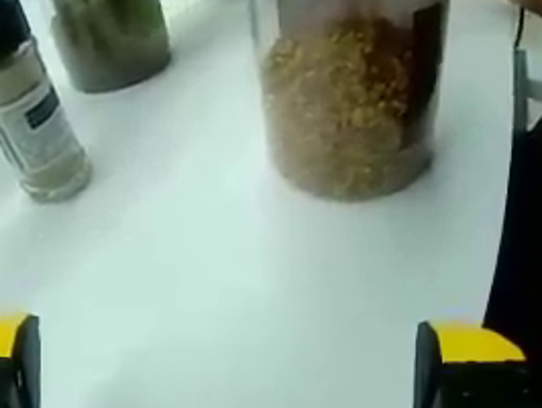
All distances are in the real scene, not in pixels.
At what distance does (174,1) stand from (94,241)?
0.934 feet

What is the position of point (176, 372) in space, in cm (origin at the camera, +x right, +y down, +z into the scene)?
(-3.1, 6.0, 14.2)

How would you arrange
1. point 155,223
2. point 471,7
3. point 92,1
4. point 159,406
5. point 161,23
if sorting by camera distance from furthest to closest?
point 471,7, point 161,23, point 92,1, point 155,223, point 159,406

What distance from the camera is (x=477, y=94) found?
0.229 m

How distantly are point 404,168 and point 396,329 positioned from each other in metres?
0.069

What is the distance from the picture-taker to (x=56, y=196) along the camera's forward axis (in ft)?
0.651

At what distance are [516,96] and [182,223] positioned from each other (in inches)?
8.13

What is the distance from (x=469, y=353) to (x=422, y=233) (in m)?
0.084

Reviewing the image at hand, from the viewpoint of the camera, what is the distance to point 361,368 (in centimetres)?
13.8

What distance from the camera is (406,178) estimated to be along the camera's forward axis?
0.604 ft

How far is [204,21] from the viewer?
0.328 meters

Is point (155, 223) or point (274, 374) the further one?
point (155, 223)

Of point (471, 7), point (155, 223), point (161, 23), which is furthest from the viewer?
point (471, 7)

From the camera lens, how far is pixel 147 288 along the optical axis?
6.53 inches

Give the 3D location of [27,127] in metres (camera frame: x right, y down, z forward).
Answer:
(-0.108, -0.031, 0.168)

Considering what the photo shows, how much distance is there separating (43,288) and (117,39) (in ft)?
0.534

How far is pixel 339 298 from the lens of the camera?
157 mm

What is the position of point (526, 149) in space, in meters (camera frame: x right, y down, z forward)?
(0.135, -0.022, 0.196)

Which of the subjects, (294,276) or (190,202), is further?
(190,202)

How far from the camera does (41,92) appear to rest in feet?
0.546

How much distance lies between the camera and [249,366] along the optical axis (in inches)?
5.60

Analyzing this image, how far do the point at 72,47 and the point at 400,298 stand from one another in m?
0.241

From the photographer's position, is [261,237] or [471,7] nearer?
[261,237]
